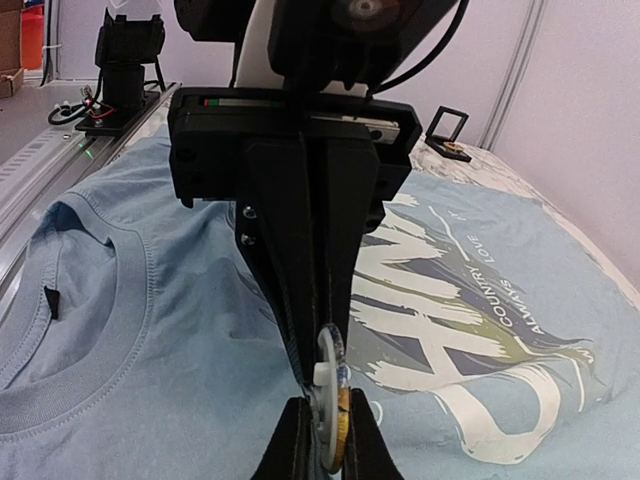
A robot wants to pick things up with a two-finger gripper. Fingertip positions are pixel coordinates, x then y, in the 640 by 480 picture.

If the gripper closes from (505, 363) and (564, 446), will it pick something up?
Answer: Yes

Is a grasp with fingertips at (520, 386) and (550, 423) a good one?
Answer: No

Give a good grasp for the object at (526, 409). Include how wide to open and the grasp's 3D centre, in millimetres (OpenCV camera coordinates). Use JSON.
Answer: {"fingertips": [[507, 366], [560, 445]], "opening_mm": 64, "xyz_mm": [136, 102, 163]}

